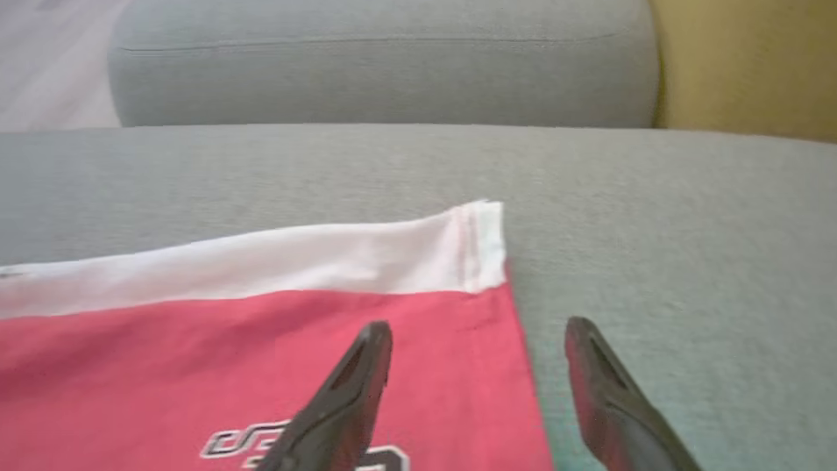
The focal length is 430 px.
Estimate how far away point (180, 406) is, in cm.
14.6
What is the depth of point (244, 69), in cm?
39.3
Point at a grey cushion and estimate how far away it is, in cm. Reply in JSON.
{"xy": [271, 34], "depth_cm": 38.4}
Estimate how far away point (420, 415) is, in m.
0.139
